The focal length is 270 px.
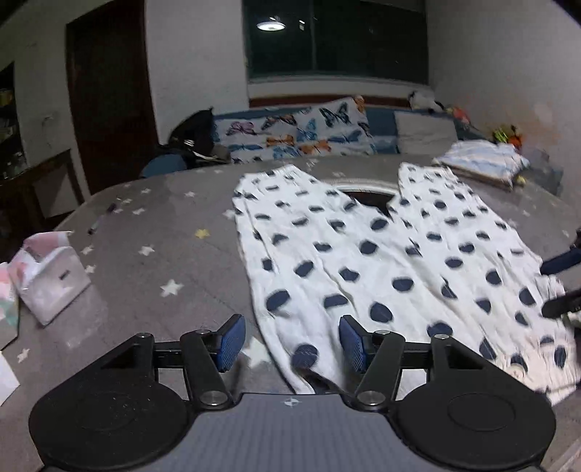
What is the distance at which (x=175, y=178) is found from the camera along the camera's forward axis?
21.65 inches

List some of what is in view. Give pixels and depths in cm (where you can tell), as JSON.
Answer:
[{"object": "folded striped blue garment", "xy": [479, 163], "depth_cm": 47.6}, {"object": "butterfly-print sofa", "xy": [298, 134], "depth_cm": 177.0}, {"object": "tissue pack", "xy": [47, 283]}, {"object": "grey star-patterned table", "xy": [145, 232], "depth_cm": 34.3}]

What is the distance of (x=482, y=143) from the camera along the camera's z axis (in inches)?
21.36

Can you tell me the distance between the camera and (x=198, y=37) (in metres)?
1.453

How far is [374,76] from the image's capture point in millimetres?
2335

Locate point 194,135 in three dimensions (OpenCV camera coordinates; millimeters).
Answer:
(-687, -828, 1658)

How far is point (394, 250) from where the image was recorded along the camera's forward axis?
25.3cm

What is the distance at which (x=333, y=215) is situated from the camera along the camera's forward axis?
32.5 cm

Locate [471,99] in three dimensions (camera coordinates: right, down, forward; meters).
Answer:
(1.675, -1.470, 1.825)

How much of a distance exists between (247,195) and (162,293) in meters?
0.208

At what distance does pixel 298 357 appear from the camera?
164 mm

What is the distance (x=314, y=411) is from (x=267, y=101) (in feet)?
7.879

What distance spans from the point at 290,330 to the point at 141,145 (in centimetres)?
233.7

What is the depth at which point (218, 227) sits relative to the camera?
34.1cm

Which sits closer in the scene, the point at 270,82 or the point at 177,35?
the point at 177,35

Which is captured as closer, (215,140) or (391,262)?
(391,262)

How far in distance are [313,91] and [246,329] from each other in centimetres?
258.8

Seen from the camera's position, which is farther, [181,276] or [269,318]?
[181,276]
